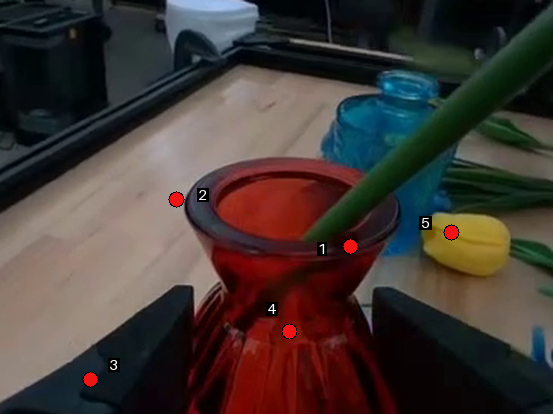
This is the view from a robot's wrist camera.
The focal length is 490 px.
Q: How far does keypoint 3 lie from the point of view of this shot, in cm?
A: Around 6.2cm.
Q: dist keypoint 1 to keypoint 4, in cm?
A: Around 1.9cm.
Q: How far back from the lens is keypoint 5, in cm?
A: Around 28.2cm.
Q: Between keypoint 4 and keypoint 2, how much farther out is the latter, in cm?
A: Around 24.4cm.
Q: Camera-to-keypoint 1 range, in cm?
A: Around 8.1cm.
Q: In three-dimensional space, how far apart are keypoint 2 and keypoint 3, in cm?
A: Around 27.4cm.
